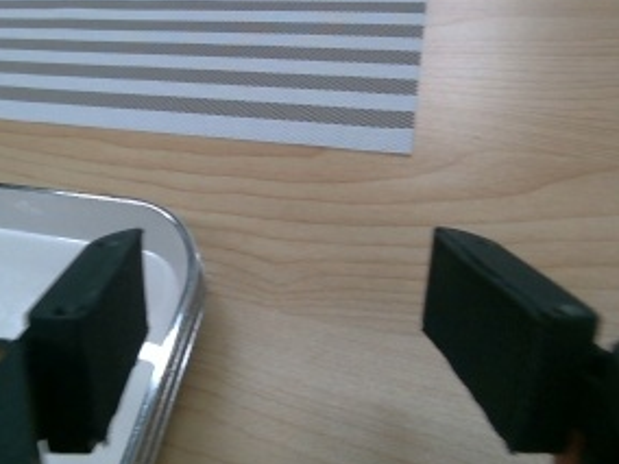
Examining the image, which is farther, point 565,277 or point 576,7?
point 576,7

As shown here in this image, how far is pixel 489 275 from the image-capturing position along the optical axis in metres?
0.084

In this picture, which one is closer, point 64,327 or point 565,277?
point 64,327

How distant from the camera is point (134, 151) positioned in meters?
0.207

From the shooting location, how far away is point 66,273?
7.5 centimetres

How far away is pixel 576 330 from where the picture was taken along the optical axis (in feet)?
0.234

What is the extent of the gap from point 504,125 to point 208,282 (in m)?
0.137

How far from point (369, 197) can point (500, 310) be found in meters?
0.109

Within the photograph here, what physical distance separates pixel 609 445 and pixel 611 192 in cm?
14.1

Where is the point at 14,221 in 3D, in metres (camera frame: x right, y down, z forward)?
(-0.113, -0.004, 0.168)

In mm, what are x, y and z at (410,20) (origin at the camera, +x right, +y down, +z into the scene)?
(52, -110, 255)

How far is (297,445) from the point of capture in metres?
0.134

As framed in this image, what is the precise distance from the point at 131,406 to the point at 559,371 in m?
0.116

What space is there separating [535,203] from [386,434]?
10.0cm

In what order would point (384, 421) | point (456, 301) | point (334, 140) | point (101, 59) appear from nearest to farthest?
1. point (456, 301)
2. point (384, 421)
3. point (334, 140)
4. point (101, 59)

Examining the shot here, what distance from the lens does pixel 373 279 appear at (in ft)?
0.542

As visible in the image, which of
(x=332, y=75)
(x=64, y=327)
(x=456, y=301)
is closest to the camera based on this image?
(x=64, y=327)

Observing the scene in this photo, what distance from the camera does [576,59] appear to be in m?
0.229

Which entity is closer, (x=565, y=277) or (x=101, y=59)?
(x=565, y=277)

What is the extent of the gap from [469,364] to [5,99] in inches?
10.25

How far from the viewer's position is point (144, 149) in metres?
0.208

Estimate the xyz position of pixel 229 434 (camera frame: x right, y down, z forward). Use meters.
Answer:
(-0.023, 0.059, 0.136)

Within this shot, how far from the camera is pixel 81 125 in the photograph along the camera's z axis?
220 millimetres
